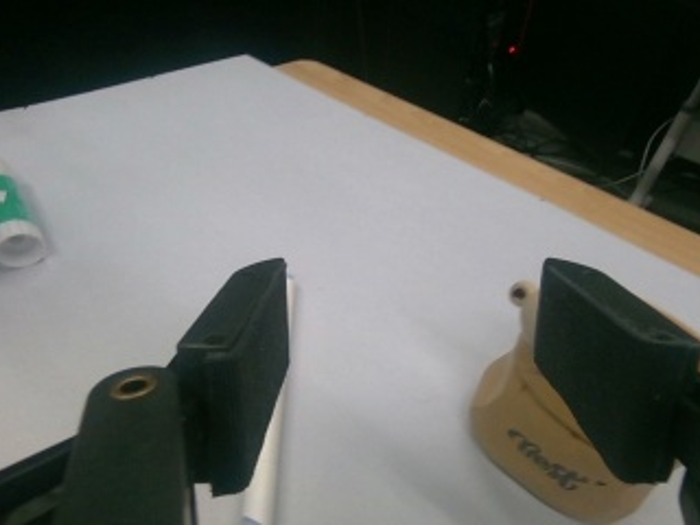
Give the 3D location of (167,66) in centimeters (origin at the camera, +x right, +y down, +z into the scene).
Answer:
(-45.0, -48.3, 117.8)

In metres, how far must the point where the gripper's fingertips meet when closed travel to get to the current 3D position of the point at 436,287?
0.204

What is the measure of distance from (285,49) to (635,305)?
149.8 centimetres

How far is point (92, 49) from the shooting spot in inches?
40.63

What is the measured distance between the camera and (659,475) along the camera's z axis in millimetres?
71

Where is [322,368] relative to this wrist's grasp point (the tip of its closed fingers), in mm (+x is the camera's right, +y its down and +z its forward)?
(-26, 50, 143)

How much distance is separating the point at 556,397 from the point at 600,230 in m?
0.254

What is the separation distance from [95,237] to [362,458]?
22.6 centimetres

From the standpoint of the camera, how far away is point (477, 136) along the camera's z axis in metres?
0.523

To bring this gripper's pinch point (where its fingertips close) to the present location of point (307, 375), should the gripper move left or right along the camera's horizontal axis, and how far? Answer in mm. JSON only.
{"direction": "left", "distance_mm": 34}

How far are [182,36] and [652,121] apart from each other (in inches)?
59.53

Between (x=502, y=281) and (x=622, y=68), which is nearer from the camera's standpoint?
(x=502, y=281)

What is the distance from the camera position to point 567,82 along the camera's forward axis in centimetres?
180.8

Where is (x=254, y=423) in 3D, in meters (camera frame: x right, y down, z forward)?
(-0.015, 0.025, 0.074)

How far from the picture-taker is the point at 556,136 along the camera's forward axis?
194.5 centimetres

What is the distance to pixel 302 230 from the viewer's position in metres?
0.342

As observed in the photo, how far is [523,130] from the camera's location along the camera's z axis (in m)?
2.065

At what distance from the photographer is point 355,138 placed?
1.497ft

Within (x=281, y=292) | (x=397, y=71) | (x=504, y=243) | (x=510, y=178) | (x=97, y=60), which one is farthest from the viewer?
(x=397, y=71)

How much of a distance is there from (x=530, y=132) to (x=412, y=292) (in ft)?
6.548

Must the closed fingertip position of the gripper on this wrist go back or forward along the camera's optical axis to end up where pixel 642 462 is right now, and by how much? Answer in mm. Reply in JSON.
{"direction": "back", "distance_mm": 41}

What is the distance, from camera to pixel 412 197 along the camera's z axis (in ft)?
1.273

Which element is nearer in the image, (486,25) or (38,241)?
(38,241)

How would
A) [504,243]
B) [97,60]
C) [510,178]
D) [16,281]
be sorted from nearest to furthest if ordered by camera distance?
[16,281]
[504,243]
[510,178]
[97,60]

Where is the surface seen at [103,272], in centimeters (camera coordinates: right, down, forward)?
(-15.0, 0.6, 29.2)

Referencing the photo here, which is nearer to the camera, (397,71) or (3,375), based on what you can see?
(3,375)
